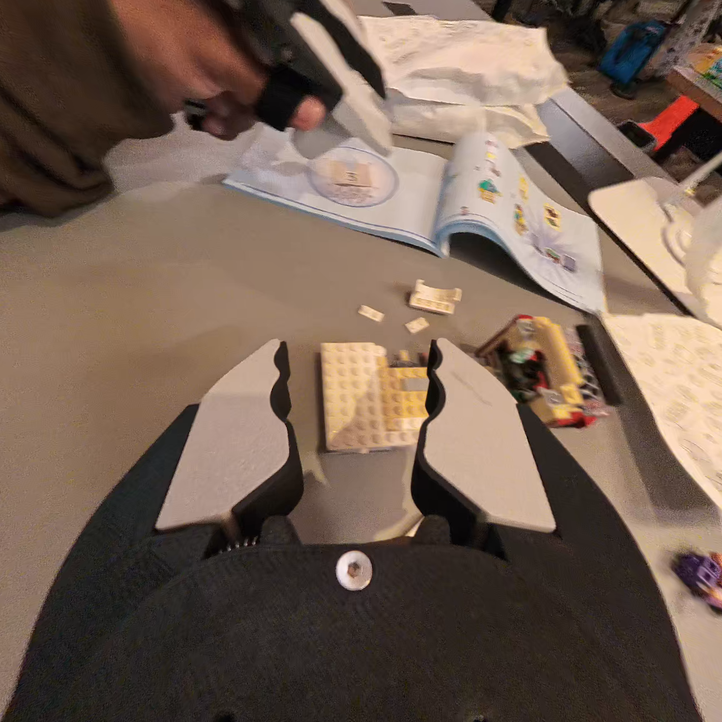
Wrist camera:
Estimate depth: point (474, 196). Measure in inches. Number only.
9.4
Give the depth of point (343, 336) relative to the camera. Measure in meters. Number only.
0.217
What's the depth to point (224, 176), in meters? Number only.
0.261
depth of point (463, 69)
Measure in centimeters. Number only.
27.9
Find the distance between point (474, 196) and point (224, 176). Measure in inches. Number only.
8.3
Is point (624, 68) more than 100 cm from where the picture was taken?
Yep
